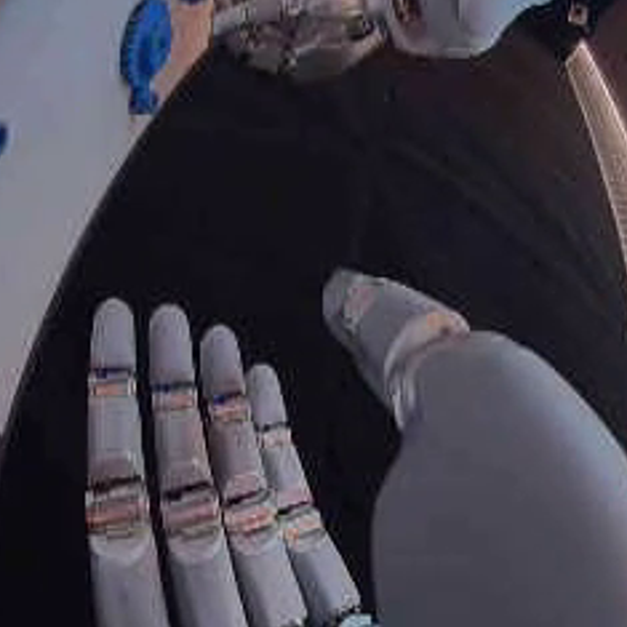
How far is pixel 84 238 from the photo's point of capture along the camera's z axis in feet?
0.883

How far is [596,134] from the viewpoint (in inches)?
70.66

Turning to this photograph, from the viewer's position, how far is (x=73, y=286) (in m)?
0.261

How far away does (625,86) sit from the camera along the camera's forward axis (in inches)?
62.68

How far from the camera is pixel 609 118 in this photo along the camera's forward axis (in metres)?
1.700
